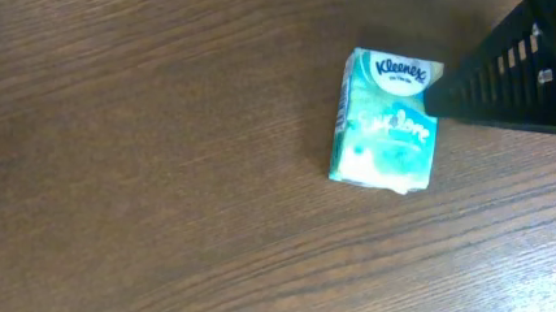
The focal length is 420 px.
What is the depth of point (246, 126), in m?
0.264
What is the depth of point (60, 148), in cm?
26.0
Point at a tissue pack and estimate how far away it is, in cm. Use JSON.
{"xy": [386, 131], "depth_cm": 24.0}
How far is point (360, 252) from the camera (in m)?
0.266
